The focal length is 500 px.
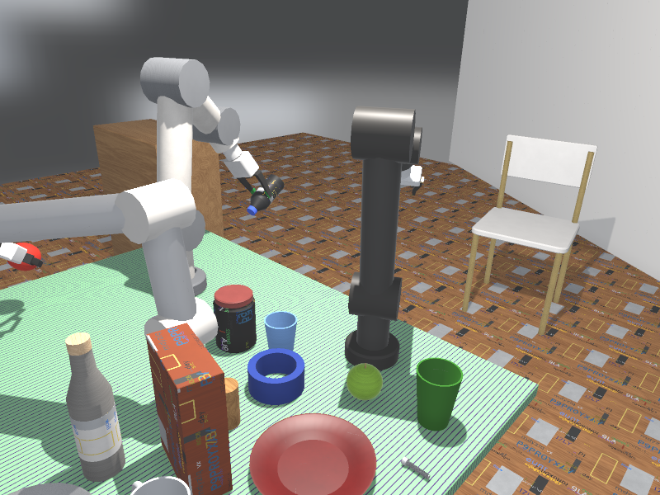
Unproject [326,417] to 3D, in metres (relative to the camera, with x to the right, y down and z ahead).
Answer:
(-0.006, 0.287, 0.841)

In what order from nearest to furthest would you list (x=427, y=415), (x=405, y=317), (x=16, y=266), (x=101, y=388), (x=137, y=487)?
(x=137, y=487)
(x=101, y=388)
(x=427, y=415)
(x=16, y=266)
(x=405, y=317)

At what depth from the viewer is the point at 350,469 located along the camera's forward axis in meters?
0.762

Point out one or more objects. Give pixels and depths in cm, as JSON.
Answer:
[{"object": "cup", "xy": [280, 335], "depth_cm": 96.8}, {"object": "jar", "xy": [235, 318], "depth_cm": 99.4}, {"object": "bolt", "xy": [415, 468], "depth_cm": 76.4}, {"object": "bottle", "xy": [92, 413], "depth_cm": 68.9}]

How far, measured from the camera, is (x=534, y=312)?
8.533 feet

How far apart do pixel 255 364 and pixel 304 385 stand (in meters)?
0.104

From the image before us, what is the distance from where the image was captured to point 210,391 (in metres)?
0.643

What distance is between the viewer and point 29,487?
0.703 m

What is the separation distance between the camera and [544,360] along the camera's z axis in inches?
87.25

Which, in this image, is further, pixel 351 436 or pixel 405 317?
pixel 405 317

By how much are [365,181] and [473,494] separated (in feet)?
3.982

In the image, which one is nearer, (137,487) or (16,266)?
(137,487)

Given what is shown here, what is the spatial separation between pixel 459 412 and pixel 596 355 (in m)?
1.693

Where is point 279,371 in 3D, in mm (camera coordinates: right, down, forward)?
(-99, 243, 977)

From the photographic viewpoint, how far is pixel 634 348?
2322 mm

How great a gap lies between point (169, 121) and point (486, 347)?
5.794 ft

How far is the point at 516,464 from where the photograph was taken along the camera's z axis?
66.09 inches

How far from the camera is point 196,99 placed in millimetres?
1118
